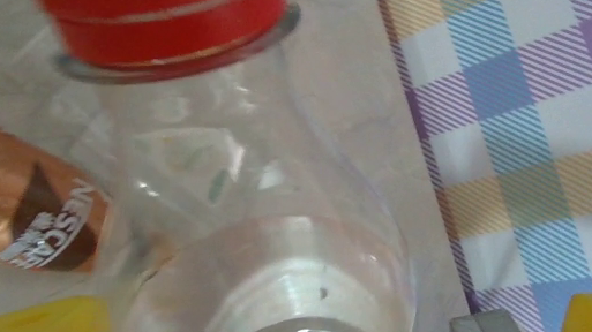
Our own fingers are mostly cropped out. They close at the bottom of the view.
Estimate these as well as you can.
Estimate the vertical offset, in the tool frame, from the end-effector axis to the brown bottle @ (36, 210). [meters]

0.045 m down.

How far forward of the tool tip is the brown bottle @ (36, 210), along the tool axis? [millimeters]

106 mm.

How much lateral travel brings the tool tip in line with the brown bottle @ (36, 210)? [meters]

0.137 m left.

